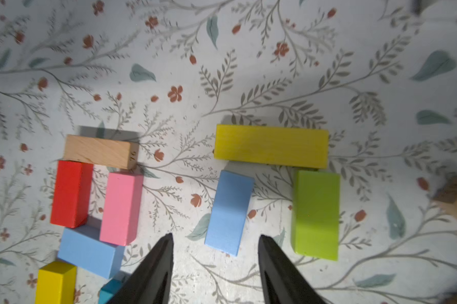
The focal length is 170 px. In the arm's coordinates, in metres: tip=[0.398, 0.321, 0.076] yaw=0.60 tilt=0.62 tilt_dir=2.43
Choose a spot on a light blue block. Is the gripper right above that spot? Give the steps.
Light blue block: at (230, 212)
Spot straight below the gripper: (229, 221)
Offset right in the picture ≈ 0.001 m
Offset up in the picture ≈ 0.007 m
Picture right, in the arm's axes = (cos(yaw), sin(yaw)) = (cos(0.60), sin(0.60)) = (0.825, 0.565)
Picture up, in the arm's axes = (-sin(yaw), cos(yaw)) = (-0.565, 0.825)
Move = offset right * picture right + offset up * picture up = 0.001 * (0.825, 0.565) + 0.007 * (-0.565, 0.825) = (-0.003, 0.006) m
New position = tip + move = (0.398, 0.321) + (-0.003, 0.006) = (0.395, 0.327) m
Length of the move = sqrt((-0.003)^2 + 0.006^2) = 0.007 m
Lined up (within 0.02 m)? 0.007 < 0.02, so yes
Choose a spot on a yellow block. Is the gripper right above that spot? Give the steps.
Yellow block: at (271, 145)
Spot straight below the gripper: (229, 221)
Offset right in the picture ≈ 0.035 m
Offset up in the picture ≈ 0.058 m
Picture right, in the arm's axes = (cos(yaw), sin(yaw)) = (cos(0.60), sin(0.60)) = (0.825, 0.565)
Picture up, in the arm's axes = (-sin(yaw), cos(yaw)) = (-0.565, 0.825)
Move = offset right * picture right + offset up * picture up = 0.035 * (0.825, 0.565) + 0.058 * (-0.565, 0.825) = (-0.004, 0.068) m
New position = tip + move = (0.398, 0.321) + (-0.004, 0.068) = (0.394, 0.389) m
Length of the move = sqrt((-0.004)^2 + 0.068^2) = 0.068 m
Lined up (within 0.02 m)? 0.068 >= 0.02, so no
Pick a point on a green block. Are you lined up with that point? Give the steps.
Green block: at (316, 215)
Spot straight below the gripper: (229, 221)
Offset right in the picture ≈ 0.066 m
Offset up in the picture ≈ 0.008 m
Picture right, in the arm's axes = (cos(yaw), sin(yaw)) = (cos(0.60), sin(0.60)) = (0.825, 0.565)
Picture up, in the arm's axes = (-sin(yaw), cos(yaw)) = (-0.565, 0.825)
Move = offset right * picture right + offset up * picture up = 0.066 * (0.825, 0.565) + 0.008 * (-0.565, 0.825) = (0.050, 0.044) m
New position = tip + move = (0.398, 0.321) + (0.050, 0.044) = (0.448, 0.365) m
Length of the move = sqrt(0.050^2 + 0.044^2) = 0.067 m
Lined up (within 0.02 m)? 0.067 >= 0.02, so no
